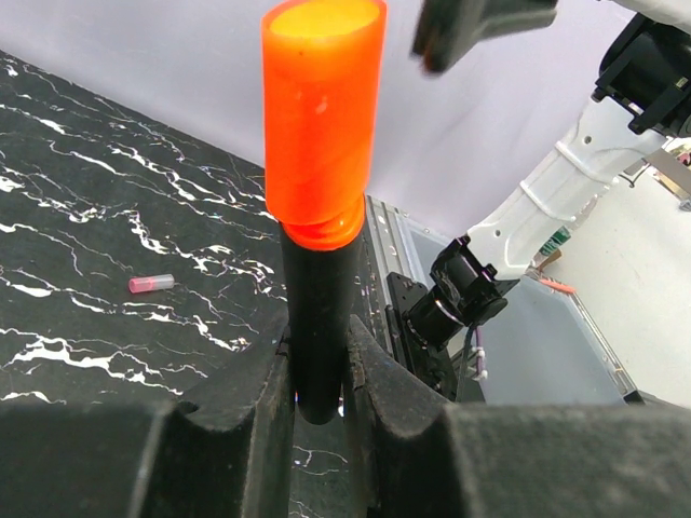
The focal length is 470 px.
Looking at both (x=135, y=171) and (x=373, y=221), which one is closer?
(x=135, y=171)

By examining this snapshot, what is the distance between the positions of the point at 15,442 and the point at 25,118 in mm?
587

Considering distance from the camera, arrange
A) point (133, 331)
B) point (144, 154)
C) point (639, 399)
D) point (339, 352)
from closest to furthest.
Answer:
point (339, 352) → point (133, 331) → point (144, 154) → point (639, 399)

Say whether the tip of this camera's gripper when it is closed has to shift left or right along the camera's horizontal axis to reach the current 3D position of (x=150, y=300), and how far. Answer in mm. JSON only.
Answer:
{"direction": "left", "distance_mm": 168}

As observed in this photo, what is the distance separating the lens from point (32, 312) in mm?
345

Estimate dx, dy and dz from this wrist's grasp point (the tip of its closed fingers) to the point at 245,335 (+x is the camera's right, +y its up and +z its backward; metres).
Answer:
(-0.089, -0.055, -0.300)

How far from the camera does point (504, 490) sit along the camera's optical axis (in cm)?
3.0

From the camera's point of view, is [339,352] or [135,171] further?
[135,171]

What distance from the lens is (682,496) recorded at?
1.22 inches

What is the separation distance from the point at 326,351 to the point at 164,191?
482 millimetres

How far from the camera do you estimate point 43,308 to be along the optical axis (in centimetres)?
35.2

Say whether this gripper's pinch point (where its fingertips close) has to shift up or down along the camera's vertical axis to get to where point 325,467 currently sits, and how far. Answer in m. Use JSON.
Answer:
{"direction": "down", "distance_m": 0.159}

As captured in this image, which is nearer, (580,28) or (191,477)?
(191,477)

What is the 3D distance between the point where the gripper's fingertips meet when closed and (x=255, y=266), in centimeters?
39.3

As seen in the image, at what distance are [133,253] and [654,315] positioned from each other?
2433mm

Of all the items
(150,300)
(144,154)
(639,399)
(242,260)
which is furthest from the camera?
(639,399)

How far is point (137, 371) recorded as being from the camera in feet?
1.18

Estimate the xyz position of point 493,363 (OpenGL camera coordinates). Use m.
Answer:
(0.208, -0.147, -0.664)

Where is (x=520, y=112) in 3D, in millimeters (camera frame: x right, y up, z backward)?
(273, 229, -741)

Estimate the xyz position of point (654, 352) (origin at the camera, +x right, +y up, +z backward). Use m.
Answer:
(1.395, -0.422, -2.143)

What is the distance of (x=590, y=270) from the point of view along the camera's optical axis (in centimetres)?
263.3

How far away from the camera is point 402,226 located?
0.81m

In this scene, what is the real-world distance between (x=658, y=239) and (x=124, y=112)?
2.56 meters

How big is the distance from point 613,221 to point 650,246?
281 millimetres

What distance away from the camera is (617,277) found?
246.8cm

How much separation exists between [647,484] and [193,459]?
0.099ft

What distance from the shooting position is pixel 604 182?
0.45 m
